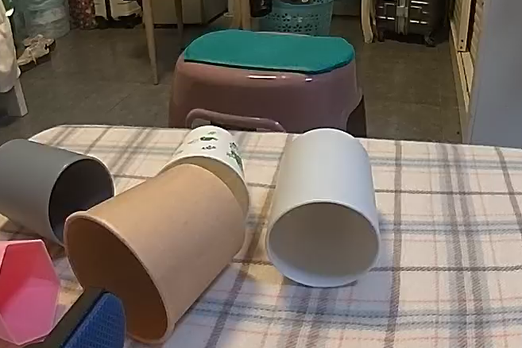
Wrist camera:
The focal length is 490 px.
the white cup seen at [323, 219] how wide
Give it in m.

About 0.065 meters.

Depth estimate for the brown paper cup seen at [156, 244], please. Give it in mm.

Looks like 246 millimeters.

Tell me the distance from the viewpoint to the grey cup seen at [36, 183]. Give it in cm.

Its depth is about 30.9 centimeters.

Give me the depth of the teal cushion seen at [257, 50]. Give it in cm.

Close to 86.5 centimeters.

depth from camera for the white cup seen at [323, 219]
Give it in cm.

Approximately 29.4 centimeters.

